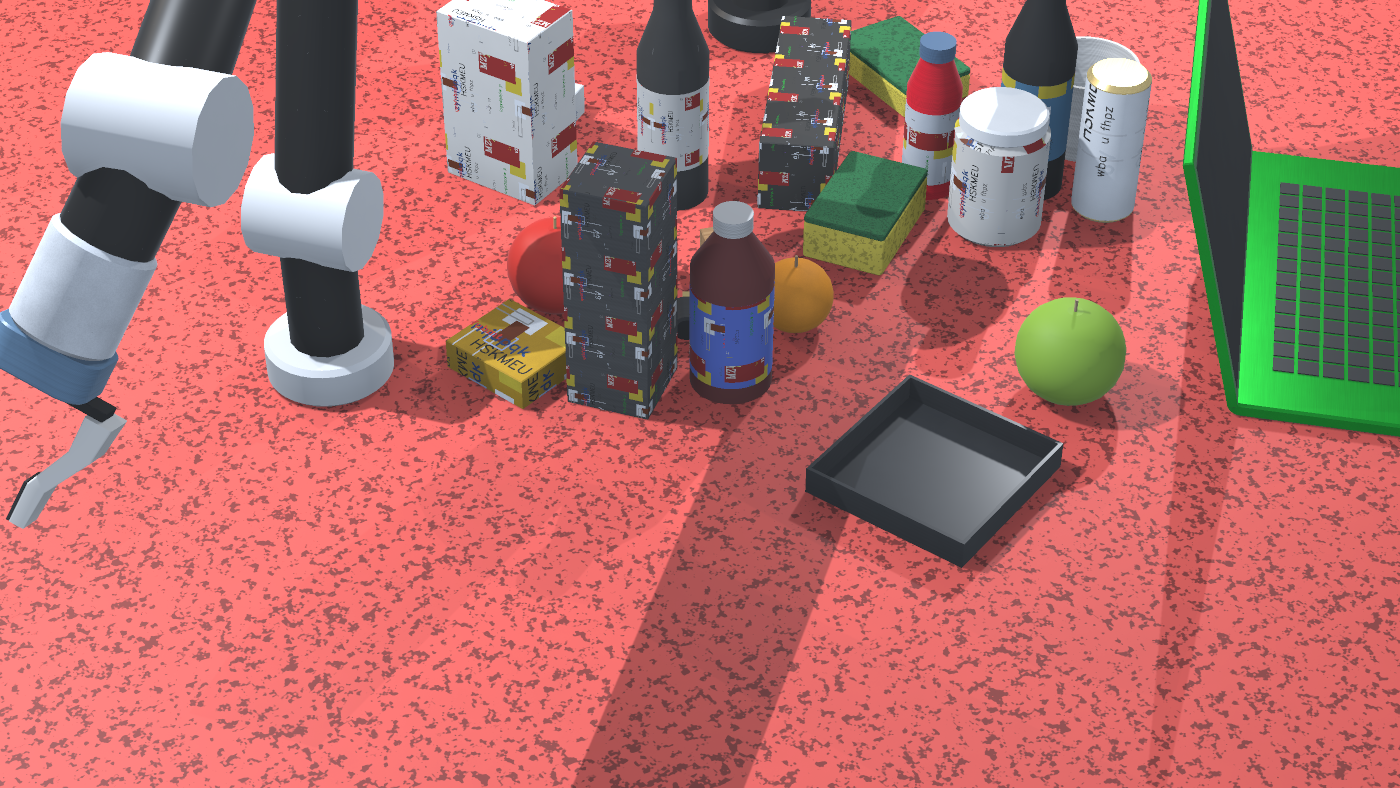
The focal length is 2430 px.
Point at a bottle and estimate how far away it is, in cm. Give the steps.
Pixel: (933, 111)
Opposite edges: (905, 113), (958, 117)
Apparent span = √((958 − 905)² + (117 − 113)²) = 53 px
Real span ≈ 4.5 cm
Depth = focal length × real span ÷ apparent span = 2430 × 4.5 ÷ 53 = 206.3 cm
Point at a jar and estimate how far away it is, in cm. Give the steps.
Pixel: (999, 167)
Opposite edges: (993, 246), (1006, 87)
Apparent span = √((1006 − 993)² + (246 − 87)²) = 160 px
Real span ≈ 13.1 cm
Depth = focal length × real span ÷ apparent span = 2430 × 13.1 ÷ 160 = 199.0 cm
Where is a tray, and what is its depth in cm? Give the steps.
Pixel: (934, 469)
Opposite edges: (851, 427), (1019, 508)
Apparent span = √((1019 − 851)² + (508 − 427)²) = 187 px
Real span ≈ 14.4 cm
Depth = focal length × real span ÷ apparent span = 2430 × 14.4 ÷ 187 = 187.1 cm
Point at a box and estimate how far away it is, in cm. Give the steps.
Pixel: (509, 94)
Opposite edges: (443, 104), (574, 100)
Apparent span = √((574 − 443)² + (104 − 100)²) = 131 px
Real span ≈ 11.1 cm
Depth = focal length × real span ÷ apparent span = 2430 × 11.1 ÷ 131 = 205.9 cm
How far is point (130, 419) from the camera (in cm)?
184.1
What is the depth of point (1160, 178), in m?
2.10
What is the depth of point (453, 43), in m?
2.01
